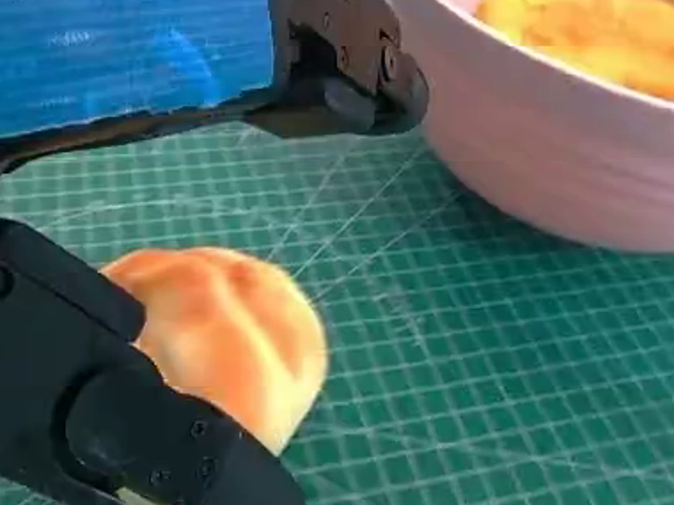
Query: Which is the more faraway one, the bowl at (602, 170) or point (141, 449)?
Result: the bowl at (602, 170)
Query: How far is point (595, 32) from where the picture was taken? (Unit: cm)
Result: 29.2 centimetres
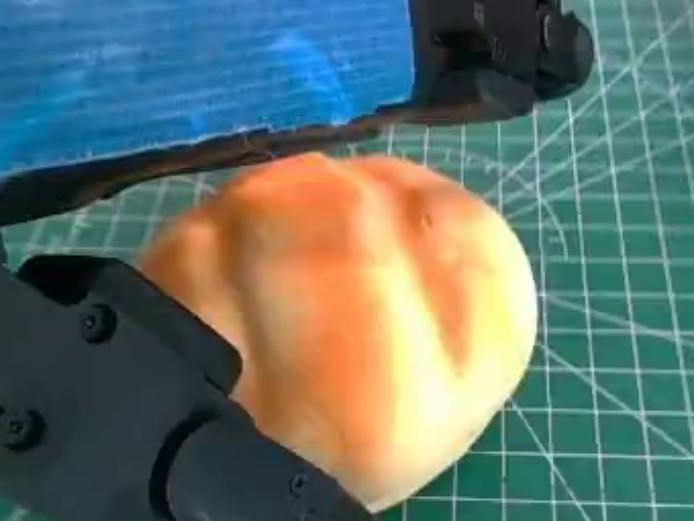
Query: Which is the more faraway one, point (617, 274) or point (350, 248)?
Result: point (617, 274)
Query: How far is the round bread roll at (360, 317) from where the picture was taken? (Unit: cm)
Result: 13.0 centimetres
